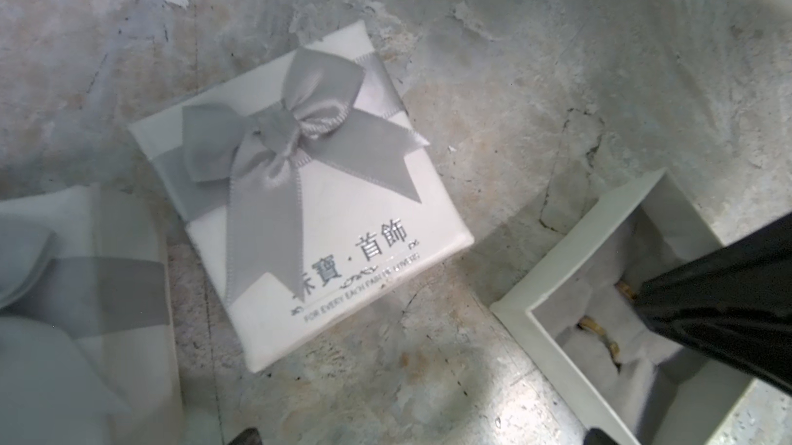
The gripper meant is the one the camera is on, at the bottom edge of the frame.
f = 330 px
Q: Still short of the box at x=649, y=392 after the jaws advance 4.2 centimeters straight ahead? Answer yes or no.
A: No.
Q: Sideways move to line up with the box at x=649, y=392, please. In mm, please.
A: Just about 87 millimeters right.
